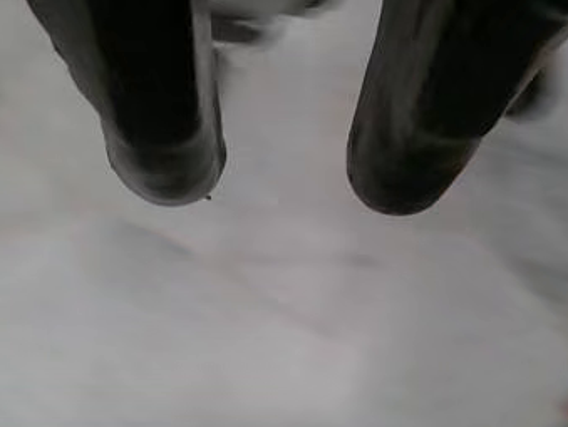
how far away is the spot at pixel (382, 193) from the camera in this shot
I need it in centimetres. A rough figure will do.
9 centimetres

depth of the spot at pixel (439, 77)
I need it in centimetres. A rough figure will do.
7 centimetres

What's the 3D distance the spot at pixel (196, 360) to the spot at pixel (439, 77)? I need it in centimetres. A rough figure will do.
58 centimetres

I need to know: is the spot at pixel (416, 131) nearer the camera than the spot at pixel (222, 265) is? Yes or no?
yes

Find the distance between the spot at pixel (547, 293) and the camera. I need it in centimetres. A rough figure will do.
68 centimetres

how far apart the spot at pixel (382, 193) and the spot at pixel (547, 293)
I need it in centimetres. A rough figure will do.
64 centimetres

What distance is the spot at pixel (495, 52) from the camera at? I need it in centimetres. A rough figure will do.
6 centimetres

